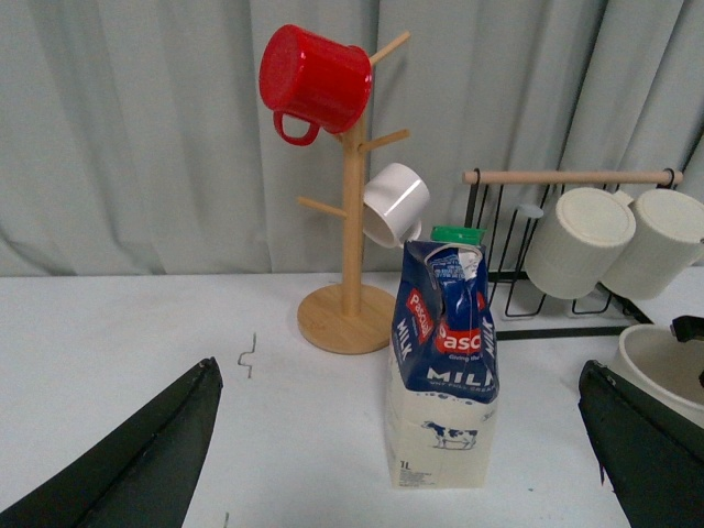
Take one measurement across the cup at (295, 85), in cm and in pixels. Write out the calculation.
Actual size ≈ 8.9 cm
Edge pixels: (259, 73), (363, 108)
Size in the image = √((363 - 259)² + (108 - 73)²) = 110 px
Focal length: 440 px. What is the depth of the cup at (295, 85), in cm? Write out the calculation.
Distance from the camera = focal length × actual size / size in the image = 440 × 8.9 / 110 = 35.6 cm
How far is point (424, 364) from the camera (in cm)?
27.1
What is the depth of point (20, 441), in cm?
37.3
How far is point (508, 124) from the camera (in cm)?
50.1
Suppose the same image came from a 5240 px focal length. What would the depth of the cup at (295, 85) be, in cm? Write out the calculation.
Distance from the camera = focal length × actual size / size in the image = 5240 × 8.9 / 110 = 424.0 cm
